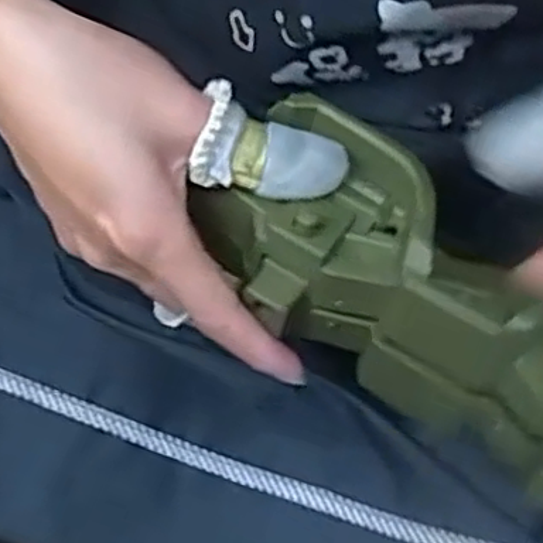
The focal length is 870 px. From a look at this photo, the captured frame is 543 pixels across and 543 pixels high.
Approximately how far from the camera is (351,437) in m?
0.38

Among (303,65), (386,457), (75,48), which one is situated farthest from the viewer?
(386,457)

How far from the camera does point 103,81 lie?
0.882ft

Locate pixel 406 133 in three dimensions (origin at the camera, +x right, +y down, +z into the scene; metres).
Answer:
(0.053, -0.054, 0.343)

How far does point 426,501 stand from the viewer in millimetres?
368

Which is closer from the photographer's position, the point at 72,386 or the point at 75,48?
the point at 75,48

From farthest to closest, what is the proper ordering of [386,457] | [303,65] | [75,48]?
[386,457] > [303,65] > [75,48]

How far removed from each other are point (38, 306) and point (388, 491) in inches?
6.79

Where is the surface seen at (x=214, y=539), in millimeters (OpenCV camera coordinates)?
(-25, 118, 381)

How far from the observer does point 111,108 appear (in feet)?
0.88

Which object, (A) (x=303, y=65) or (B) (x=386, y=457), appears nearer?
(A) (x=303, y=65)

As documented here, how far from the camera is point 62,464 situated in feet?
1.25

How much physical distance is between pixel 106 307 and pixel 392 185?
0.15 m

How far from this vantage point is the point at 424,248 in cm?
27.4

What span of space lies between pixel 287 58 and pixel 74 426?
185mm

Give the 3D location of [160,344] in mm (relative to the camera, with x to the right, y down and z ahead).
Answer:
(-49, 32, 389)

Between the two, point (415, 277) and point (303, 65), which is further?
point (303, 65)

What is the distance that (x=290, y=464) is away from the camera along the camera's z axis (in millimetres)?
385

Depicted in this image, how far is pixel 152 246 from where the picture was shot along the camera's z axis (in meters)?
0.27

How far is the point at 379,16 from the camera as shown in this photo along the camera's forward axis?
278mm

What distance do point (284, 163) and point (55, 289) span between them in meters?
0.15

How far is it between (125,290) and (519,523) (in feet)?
0.65
